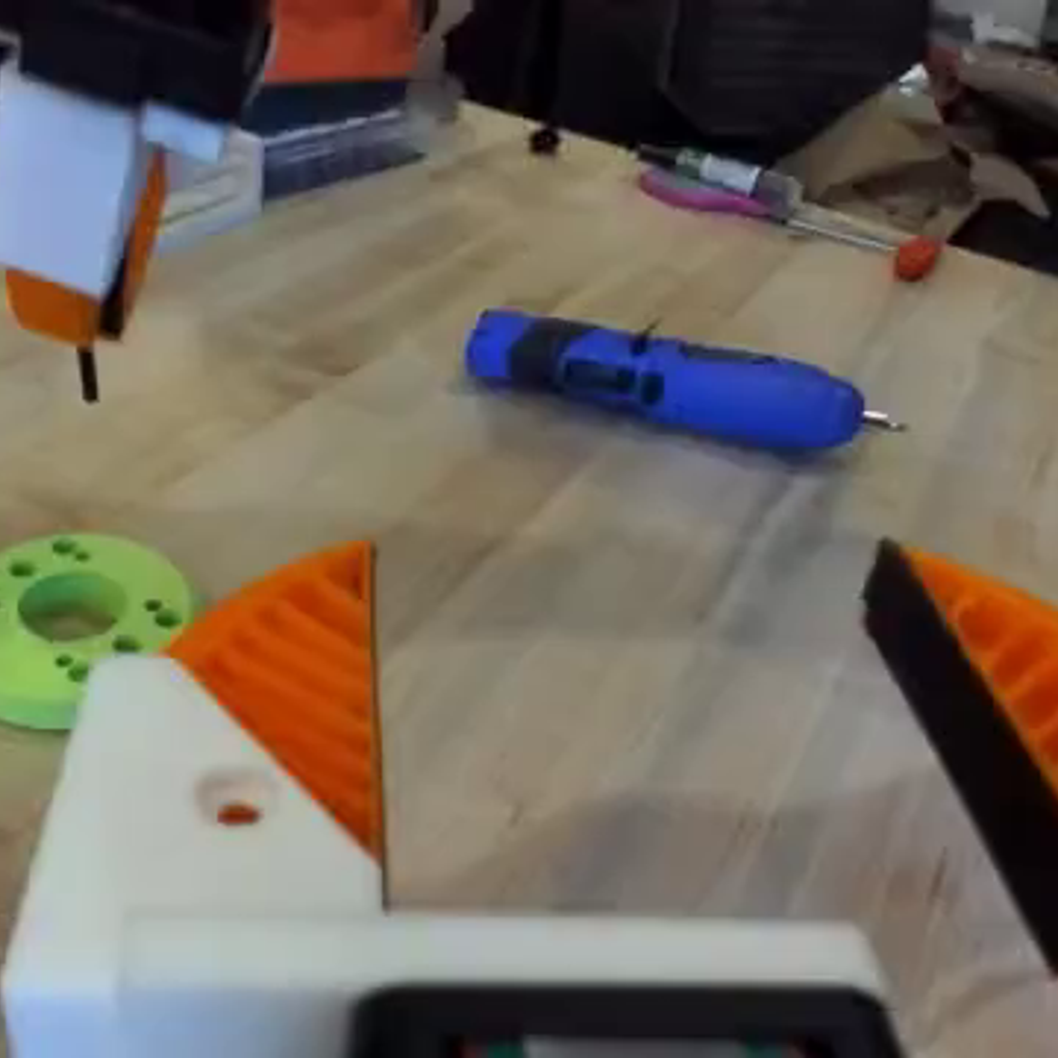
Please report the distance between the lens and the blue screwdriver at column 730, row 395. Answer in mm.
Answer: approx. 538 mm
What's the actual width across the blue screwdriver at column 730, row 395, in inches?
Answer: approx. 1.7 in
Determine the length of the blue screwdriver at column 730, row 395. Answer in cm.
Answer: approx. 23.2 cm
